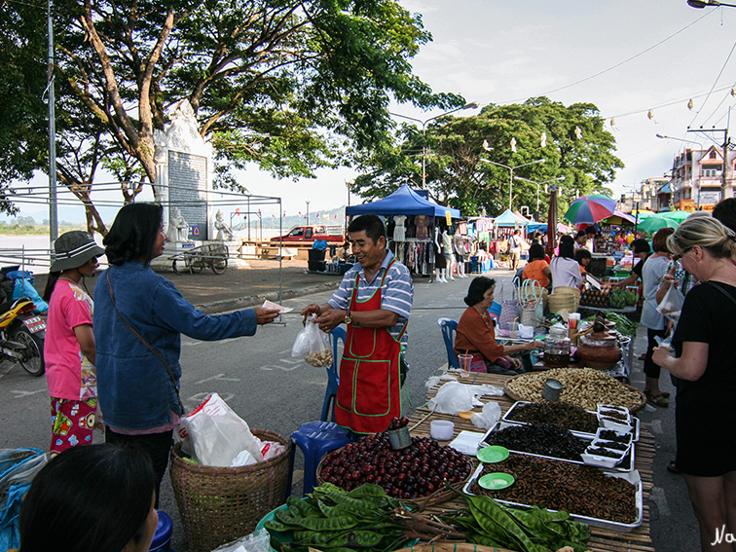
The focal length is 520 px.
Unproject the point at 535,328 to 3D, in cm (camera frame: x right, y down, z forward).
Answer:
(199, 62, 612)

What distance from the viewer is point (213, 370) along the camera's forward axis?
699 centimetres

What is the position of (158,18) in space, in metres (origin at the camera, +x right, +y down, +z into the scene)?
(-6.94, -8.51, 17.43)

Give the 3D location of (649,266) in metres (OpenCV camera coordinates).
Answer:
(3.25, -0.11, 5.93)

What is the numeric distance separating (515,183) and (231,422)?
42754 mm

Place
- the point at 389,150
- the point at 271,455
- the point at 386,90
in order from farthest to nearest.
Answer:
the point at 389,150 > the point at 386,90 > the point at 271,455

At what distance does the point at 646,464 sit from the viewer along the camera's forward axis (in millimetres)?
2580

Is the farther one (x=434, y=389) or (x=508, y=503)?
(x=434, y=389)

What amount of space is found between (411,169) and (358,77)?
10.5 m

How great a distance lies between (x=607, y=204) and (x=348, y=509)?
13.2 meters

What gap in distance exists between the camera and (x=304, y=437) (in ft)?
10.6

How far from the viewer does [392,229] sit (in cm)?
1777

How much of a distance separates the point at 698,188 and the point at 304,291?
78699mm

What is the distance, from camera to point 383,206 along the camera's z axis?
52.7 feet

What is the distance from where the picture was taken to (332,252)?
72.4 feet

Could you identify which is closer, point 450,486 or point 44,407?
point 450,486

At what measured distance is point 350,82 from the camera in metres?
15.5

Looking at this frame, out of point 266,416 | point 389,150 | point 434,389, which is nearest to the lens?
point 434,389

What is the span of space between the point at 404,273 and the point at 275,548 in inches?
68.7

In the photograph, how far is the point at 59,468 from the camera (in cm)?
125

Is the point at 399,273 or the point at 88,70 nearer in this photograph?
the point at 399,273

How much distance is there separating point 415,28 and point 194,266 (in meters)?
11.7

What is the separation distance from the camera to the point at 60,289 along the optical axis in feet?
10.3
